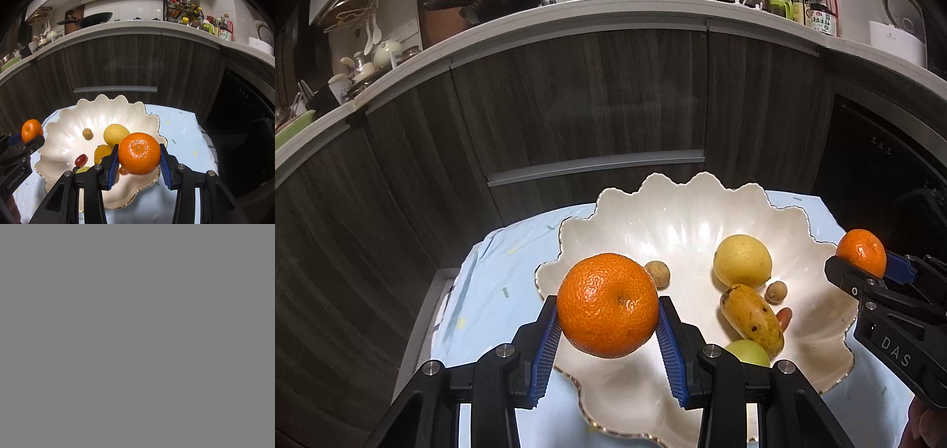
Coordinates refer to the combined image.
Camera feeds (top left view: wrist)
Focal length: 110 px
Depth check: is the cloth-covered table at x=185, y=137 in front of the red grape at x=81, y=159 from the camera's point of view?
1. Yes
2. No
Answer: 2. No
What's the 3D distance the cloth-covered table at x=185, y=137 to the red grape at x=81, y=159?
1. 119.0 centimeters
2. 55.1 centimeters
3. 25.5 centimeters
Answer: 3. 25.5 centimeters
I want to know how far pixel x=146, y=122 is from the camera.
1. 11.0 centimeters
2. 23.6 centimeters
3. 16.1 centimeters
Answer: 2. 23.6 centimeters
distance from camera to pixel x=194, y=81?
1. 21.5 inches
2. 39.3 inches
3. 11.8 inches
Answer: 1. 21.5 inches
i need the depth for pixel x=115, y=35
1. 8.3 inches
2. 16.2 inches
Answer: 2. 16.2 inches
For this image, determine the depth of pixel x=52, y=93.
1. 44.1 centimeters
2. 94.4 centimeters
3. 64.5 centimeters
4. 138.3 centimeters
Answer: 3. 64.5 centimeters
